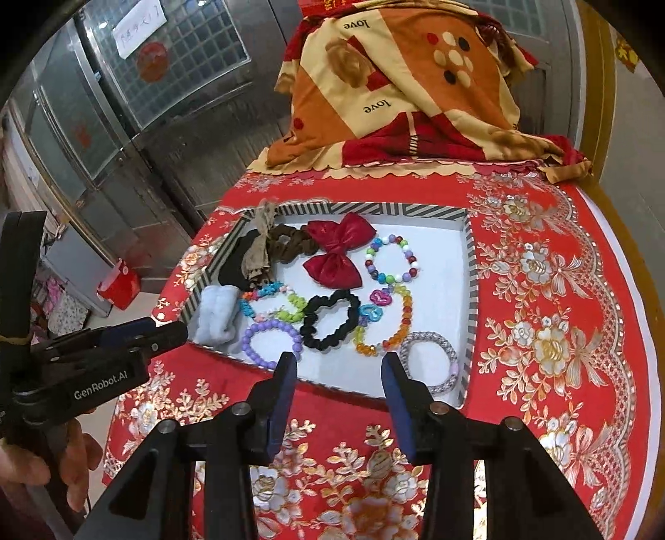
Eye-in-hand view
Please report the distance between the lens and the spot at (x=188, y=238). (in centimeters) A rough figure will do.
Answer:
It's 120 cm away.
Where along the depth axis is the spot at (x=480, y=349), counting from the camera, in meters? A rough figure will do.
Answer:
0.21 m.
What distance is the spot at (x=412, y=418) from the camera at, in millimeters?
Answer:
That's 75 mm.
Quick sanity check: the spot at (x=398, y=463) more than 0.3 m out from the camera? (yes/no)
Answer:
No
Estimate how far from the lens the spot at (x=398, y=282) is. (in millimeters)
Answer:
Looks like 275 mm.
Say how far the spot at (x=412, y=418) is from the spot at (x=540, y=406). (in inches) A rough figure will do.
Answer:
I get 8 in.
